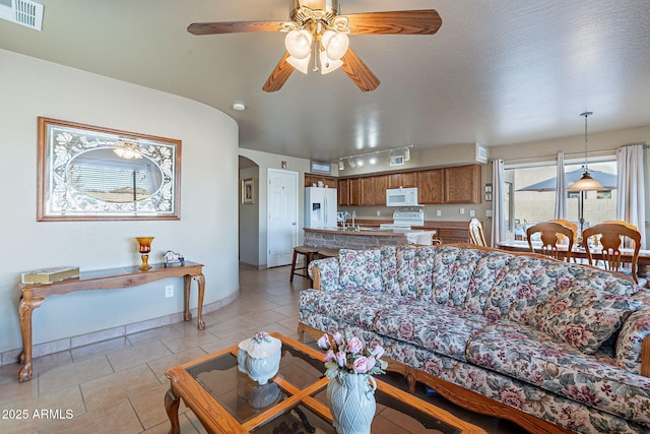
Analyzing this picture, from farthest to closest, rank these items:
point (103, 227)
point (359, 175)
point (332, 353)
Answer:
1. point (359, 175)
2. point (103, 227)
3. point (332, 353)

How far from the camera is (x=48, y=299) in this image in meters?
2.48

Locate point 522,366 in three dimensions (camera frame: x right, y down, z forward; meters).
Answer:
(0.99, 0.75, 1.48)

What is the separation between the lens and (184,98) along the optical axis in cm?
329

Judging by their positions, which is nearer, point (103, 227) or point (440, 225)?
point (103, 227)

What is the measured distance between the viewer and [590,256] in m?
3.05

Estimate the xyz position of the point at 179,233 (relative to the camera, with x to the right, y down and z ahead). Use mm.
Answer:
(-1629, 182, 3285)

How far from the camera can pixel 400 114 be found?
375cm

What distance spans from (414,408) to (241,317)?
2.57 metres

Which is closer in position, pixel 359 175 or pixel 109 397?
pixel 109 397

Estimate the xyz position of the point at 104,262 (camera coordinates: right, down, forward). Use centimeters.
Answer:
(-208, 43, 277)

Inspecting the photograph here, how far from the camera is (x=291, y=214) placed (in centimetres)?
654

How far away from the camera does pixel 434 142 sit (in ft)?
17.2

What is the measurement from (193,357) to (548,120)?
495 cm

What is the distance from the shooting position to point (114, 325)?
282 cm

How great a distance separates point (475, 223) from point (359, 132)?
7.13 feet

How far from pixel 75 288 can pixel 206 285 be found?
4.52ft

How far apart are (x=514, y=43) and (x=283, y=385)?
270cm

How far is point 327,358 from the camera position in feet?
3.57

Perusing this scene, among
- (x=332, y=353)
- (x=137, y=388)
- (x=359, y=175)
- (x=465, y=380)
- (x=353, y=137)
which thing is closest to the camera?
(x=332, y=353)

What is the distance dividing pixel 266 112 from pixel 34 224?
8.19 feet

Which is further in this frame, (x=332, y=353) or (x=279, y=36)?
(x=279, y=36)

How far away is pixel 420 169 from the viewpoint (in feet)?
20.2
